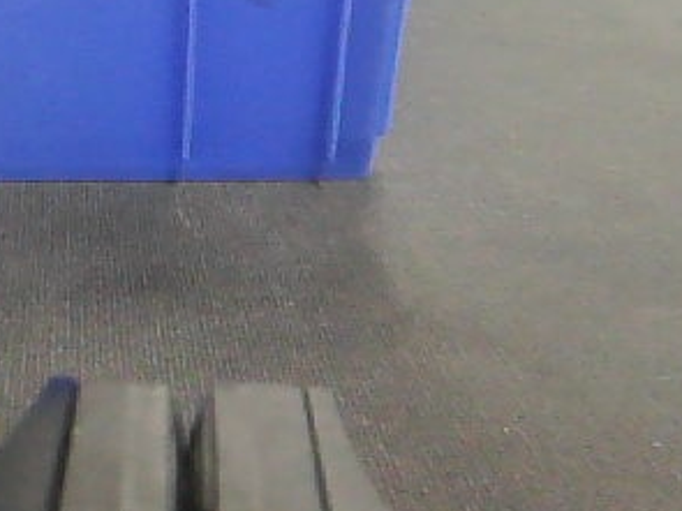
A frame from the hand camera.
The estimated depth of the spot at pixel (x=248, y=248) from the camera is 45.7 cm.
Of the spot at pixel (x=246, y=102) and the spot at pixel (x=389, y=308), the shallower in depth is the spot at pixel (x=389, y=308).
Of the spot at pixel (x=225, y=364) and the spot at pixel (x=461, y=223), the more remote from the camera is the spot at pixel (x=461, y=223).
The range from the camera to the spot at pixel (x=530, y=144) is 60.3 cm.
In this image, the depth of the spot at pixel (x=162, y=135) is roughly 49.5 cm.
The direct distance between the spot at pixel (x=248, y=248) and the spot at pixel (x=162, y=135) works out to 7.5 cm.
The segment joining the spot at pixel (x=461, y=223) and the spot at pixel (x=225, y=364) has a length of 16.1 cm.
